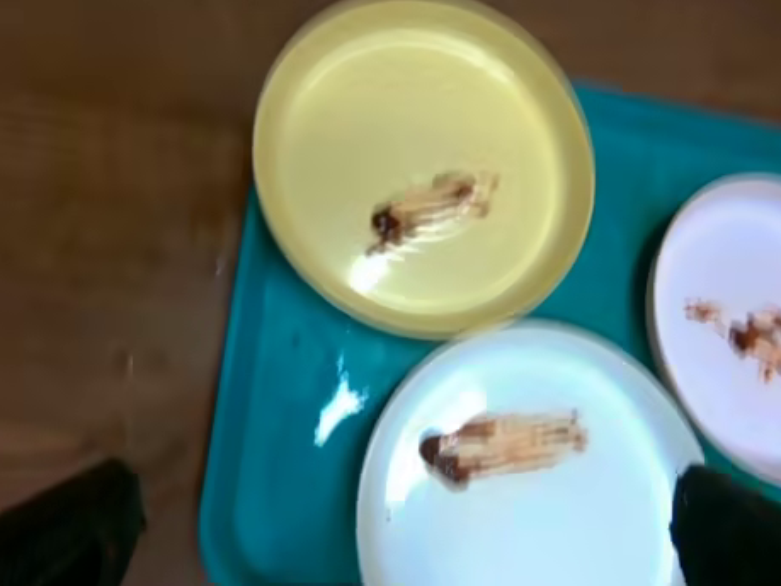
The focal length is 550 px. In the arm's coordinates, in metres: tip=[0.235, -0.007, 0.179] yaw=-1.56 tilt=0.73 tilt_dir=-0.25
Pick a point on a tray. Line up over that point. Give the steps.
Tray: at (315, 368)
Where the gripper would land: (319, 449)
Offset right in the picture ≈ -0.004 m
Offset up in the picture ≈ 0.039 m
Picture right, in the arm's axes = (cos(yaw), sin(yaw)) = (cos(-1.56), sin(-1.56)) = (0.011, -1.000)
Picture up, in the arm's axes = (-sin(yaw), cos(yaw)) = (1.000, 0.011)
Move = offset right × picture right + offset up × picture up = -0.004 × (0.011, -1.000) + 0.039 × (1.000, 0.011) = (0.039, 0.004) m
Target = tip + move = (0.235, -0.007) + (0.039, 0.004) = (0.274, -0.003) m
Distance to move = √(0.039² + 0.004²) = 0.039 m
Lined up before moving (within 0.02 m)? 0.039 ≥ 0.02, so no
